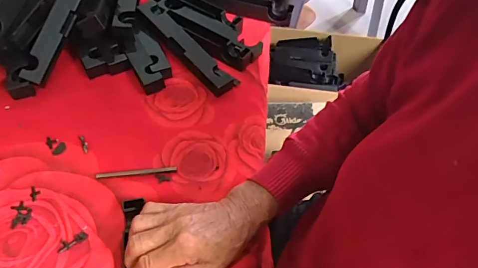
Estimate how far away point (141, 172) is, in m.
0.471
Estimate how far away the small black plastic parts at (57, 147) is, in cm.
49.3
